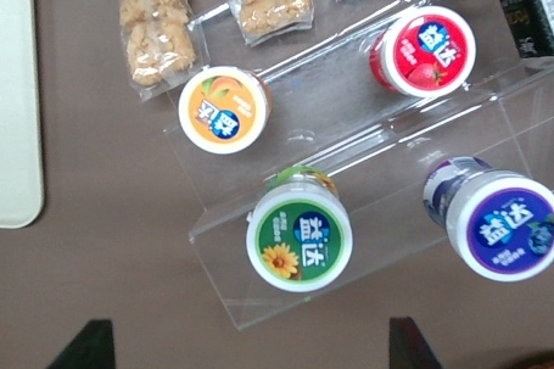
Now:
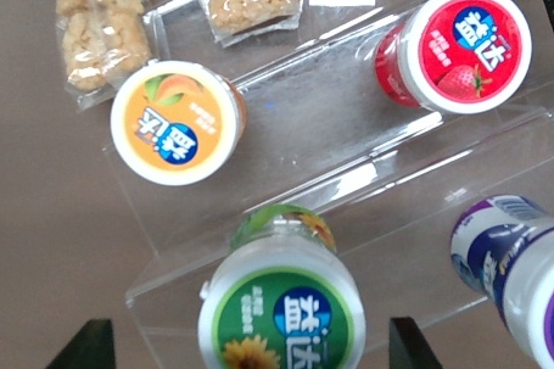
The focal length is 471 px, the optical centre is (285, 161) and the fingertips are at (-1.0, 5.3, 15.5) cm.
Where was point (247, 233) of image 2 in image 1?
[275, 184]
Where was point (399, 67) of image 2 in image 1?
[382, 65]
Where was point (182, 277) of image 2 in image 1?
[228, 220]
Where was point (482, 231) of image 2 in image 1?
[441, 182]
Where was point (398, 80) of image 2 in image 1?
[383, 74]
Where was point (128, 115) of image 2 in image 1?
[191, 105]
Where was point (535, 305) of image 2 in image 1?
[460, 221]
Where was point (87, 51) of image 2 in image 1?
[146, 55]
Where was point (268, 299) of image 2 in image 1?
[289, 219]
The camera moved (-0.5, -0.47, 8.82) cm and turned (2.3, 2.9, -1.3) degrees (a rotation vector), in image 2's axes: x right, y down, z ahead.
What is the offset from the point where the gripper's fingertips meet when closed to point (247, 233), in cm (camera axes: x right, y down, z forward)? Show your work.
Same point in image 1: (275, 184)
Lens distortion: small
Without the rotation = (275, 184) rotated by (-2.3, -2.9, 1.3) degrees = (250, 203)
Shift in y = 203 - 233 = -30 px
Pixels from centre = 203 - 161 = 42 px
Depth = (focal length · move down - pixels from centre · move ahead) / shift = (471 · (-0.47) - 42 · 8.82) / (-30) = (-221.37 - 370.44) / (-30) = -591.81 / (-30) = 19.7 cm
Right of the camera = (x - centre x) · depth / focal length = (247 - 285) · 19.7 / 471 = -1.6 cm
Down from the camera = (y - centre y) · depth / focal length = (233 - 161) · 19.7 / 471 = 3.0 cm
Offset = (right, down, depth) - fingertips = (-1.6, 3.0, 19.7) - (-1.0, 5.3, 15.5) = (-0.6, -2.3, 4.2) cm
If I closed now, would that point be between the fingertips? no
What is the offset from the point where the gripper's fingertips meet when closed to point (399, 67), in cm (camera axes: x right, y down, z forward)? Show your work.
Same point in image 1: (382, 65)
Lens distortion: small
Without the rotation = (382, 65) rotated by (-2.3, -2.9, 1.3) degrees = (359, 87)
Shift in x = 359 - 399 = -40 px
Pixels from centre = 359 - 285 = 74 px
Depth = (focal length · move right - pixels from centre · move ahead) / shift = (471 · (-0.5) - 74 · 8.82) / (-40) = (-235.5 - 652.68) / (-40) = -888.18 / (-40) = 22.2 cm
Right of the camera = (x - centre x) · depth / focal length = (399 - 285) · 22.2 / 471 = 5.4 cm
Down from the camera = (y - centre y) · depth / focal length = (67 - 161) · 22.2 / 471 = -4.4 cm
Offset = (right, down, depth) - fingertips = (5.4, -4.4, 22.2) - (-1.0, 5.3, 15.5) = (6.4, -9.7, 6.7) cm
If I closed now, would that point be between the fingertips? no
